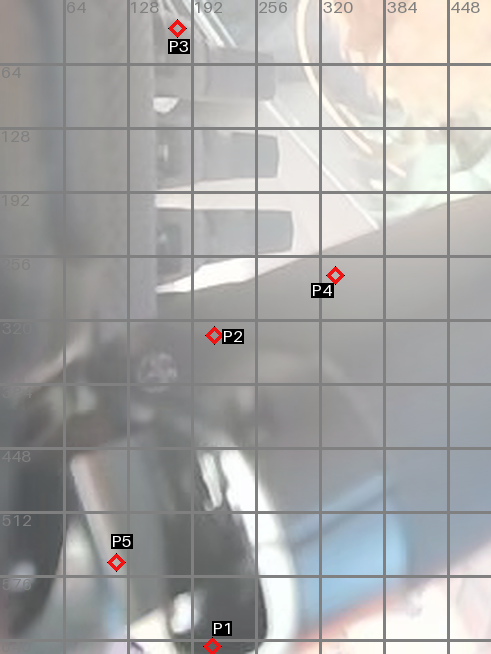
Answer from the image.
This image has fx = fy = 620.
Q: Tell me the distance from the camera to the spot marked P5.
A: 5.5 centimetres.
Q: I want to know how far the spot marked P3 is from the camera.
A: 10.9 centimetres.
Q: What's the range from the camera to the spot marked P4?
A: 5.8 centimetres.
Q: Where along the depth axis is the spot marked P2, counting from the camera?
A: 5.6 centimetres.
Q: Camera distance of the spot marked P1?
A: 5.4 centimetres.
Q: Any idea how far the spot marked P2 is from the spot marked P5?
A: 1.9 centimetres.
